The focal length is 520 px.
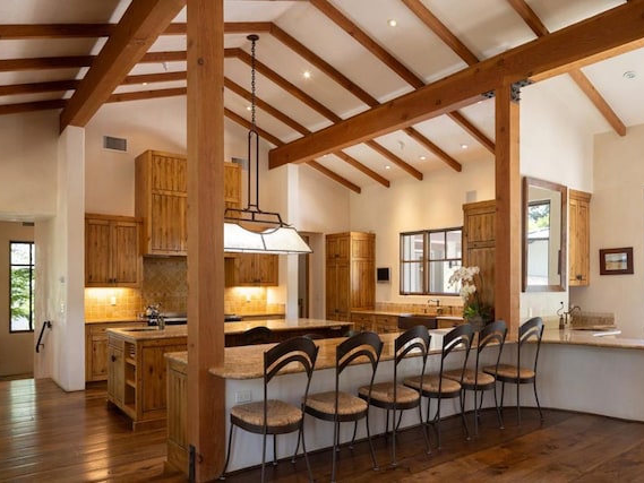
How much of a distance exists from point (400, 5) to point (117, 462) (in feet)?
16.6

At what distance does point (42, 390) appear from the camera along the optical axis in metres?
6.75

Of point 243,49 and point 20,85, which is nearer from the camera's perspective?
point 20,85

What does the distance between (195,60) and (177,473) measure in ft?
9.81

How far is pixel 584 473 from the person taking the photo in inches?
149

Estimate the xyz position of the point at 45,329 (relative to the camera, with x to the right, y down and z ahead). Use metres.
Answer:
(-4.24, 1.35, 7.98)

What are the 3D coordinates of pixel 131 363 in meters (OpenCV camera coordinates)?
(-1.89, 1.21, 5.17)

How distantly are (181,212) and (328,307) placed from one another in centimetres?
371

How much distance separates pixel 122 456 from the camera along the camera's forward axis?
4173mm

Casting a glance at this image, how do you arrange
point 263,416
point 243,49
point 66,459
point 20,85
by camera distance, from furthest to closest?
point 243,49
point 20,85
point 66,459
point 263,416

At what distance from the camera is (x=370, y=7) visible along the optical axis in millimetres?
5637

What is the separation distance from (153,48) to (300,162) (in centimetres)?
355

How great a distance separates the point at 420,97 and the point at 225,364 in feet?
14.4

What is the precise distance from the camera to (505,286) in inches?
215

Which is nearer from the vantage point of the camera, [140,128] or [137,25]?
[137,25]

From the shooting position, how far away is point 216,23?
3.84 meters

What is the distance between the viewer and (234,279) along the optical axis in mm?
9089

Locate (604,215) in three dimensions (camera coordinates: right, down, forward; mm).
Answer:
(3985, -367, 7440)

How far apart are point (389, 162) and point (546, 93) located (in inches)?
126

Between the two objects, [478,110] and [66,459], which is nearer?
[66,459]

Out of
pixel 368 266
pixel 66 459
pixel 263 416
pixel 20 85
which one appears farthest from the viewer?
pixel 368 266

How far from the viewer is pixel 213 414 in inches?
142

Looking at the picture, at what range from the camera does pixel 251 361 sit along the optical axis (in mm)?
3909
